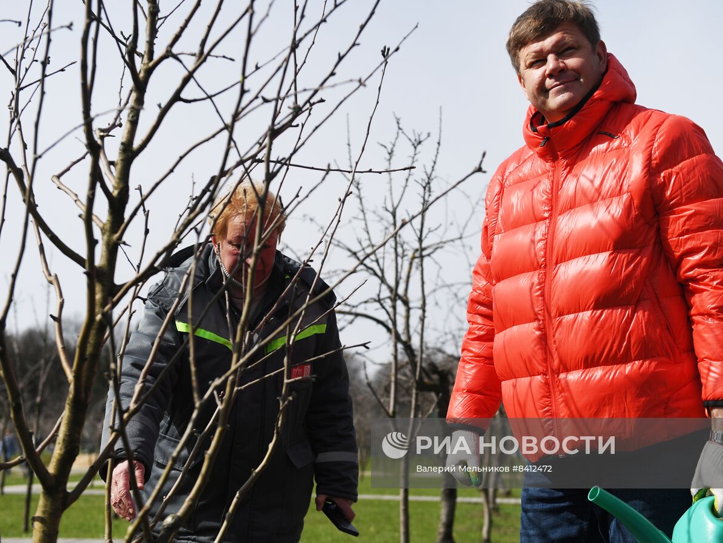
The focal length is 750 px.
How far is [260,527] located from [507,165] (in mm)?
1436

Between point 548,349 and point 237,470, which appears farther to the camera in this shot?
point 237,470

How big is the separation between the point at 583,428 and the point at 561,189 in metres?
0.66

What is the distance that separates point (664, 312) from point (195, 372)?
4.32ft

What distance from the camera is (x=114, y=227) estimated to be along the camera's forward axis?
44.3 inches

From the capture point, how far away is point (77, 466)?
30.8 meters

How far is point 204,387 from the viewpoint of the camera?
103 inches

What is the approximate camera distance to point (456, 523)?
1228cm

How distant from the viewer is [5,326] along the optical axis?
3.32 ft

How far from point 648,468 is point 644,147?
0.83 m

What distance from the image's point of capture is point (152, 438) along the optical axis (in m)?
2.31

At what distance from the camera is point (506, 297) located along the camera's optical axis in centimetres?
223

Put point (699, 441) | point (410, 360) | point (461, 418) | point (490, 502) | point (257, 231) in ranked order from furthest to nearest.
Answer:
1. point (490, 502)
2. point (410, 360)
3. point (461, 418)
4. point (699, 441)
5. point (257, 231)

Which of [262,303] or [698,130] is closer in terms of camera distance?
[698,130]

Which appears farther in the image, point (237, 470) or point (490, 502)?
point (490, 502)

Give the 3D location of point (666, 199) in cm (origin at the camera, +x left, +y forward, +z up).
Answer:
(-78, 193, 18)

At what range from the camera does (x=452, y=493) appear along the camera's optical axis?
262 inches

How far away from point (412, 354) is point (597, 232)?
11.8ft

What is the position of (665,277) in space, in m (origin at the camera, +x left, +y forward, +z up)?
(-0.79, 1.94, -0.02)

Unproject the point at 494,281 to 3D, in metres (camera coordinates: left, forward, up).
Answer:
(-0.42, 2.35, -0.03)

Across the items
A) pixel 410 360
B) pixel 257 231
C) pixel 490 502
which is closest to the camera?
pixel 257 231

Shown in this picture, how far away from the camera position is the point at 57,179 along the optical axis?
1331mm

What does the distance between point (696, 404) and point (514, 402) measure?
499 millimetres
